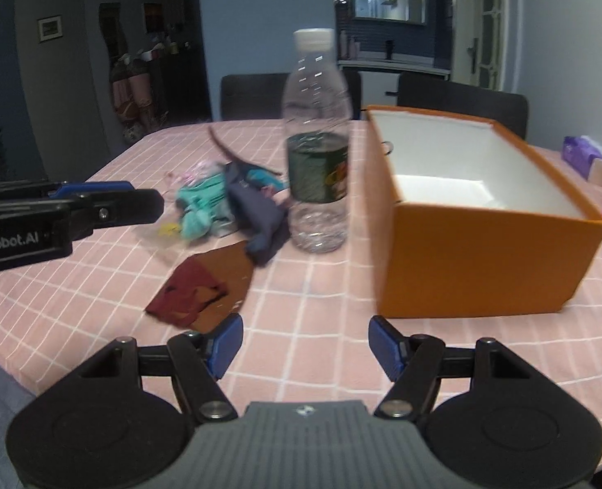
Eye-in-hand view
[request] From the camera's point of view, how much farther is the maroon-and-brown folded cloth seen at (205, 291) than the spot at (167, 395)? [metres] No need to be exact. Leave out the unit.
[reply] 0.08
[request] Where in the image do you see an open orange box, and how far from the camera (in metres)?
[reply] (484, 250), 0.20 meters
